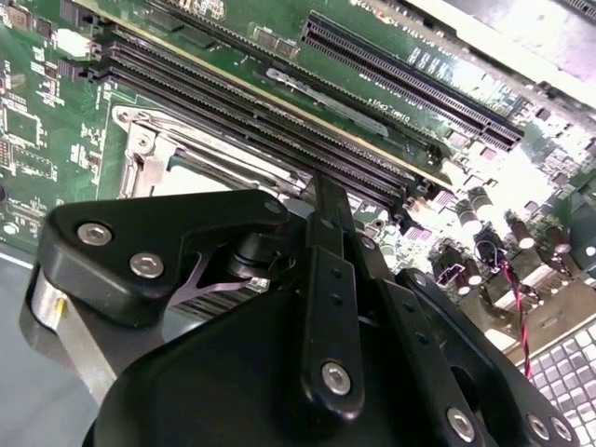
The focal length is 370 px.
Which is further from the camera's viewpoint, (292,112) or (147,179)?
(147,179)

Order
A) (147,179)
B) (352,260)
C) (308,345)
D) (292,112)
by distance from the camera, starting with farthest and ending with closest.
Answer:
(147,179) → (292,112) → (352,260) → (308,345)

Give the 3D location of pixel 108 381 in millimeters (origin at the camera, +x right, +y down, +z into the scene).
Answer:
(-33, 28, 63)

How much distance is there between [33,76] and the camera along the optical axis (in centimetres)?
15.6

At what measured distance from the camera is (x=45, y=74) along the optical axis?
154 mm

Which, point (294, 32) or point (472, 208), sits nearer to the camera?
point (294, 32)

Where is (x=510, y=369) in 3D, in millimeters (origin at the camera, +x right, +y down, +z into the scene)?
(53, 37, 91)

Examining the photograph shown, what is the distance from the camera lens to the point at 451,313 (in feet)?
0.346

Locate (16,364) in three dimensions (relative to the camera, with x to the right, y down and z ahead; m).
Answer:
(-0.140, 0.072, 0.183)

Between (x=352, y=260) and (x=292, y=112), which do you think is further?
(x=292, y=112)

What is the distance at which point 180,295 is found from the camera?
92 millimetres

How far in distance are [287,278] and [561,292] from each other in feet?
0.454

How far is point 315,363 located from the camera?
6.2 centimetres

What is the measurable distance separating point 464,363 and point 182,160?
0.133 m

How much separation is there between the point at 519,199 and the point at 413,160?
6.3 cm

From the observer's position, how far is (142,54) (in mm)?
141

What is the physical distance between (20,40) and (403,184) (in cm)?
16.8

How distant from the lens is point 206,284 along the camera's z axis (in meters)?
0.100

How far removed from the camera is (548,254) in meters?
0.167

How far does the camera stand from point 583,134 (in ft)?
0.462

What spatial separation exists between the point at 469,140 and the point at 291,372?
12.4cm

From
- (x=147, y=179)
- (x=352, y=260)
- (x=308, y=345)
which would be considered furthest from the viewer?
(x=147, y=179)

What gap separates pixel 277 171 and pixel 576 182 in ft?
0.414
